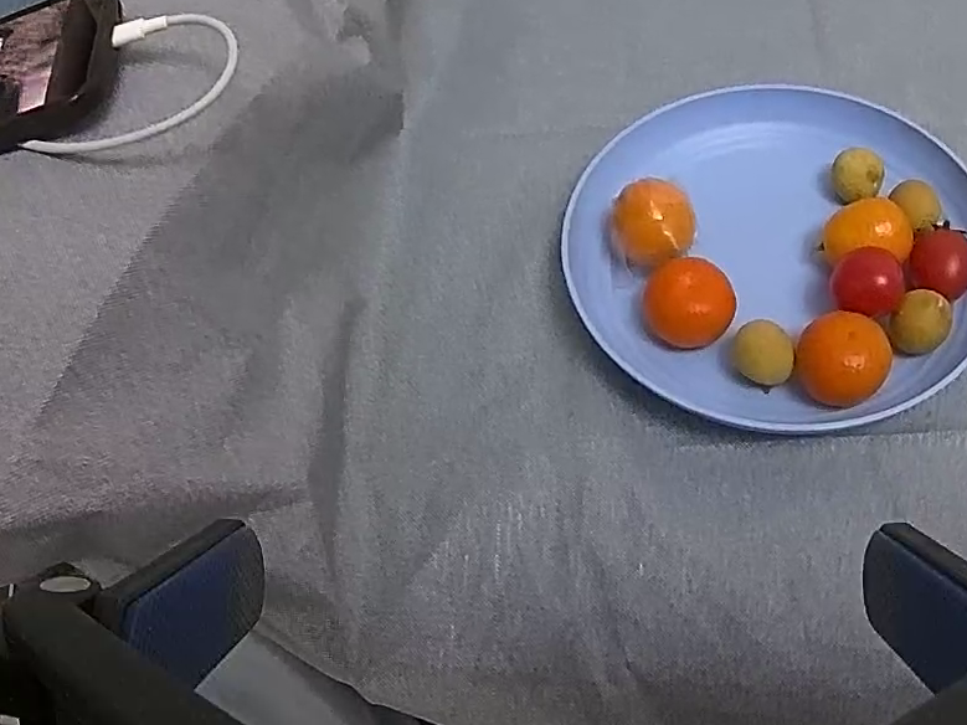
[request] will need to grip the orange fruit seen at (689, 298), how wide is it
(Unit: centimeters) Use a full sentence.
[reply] From the image, the width of the orange fruit seen at (689, 298) is estimated at 3.8 cm.
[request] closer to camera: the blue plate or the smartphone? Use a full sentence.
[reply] Looking at the blue plate and the smartphone, the camera sits closer to the smartphone.
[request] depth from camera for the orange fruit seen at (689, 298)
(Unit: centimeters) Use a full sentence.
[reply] In camera coordinates, the orange fruit seen at (689, 298) has a depth of 37.3 cm.
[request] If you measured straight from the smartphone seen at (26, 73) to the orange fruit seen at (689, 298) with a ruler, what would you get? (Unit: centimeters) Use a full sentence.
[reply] The segment joining the smartphone seen at (26, 73) and the orange fruit seen at (689, 298) has a length of 27.8 cm.
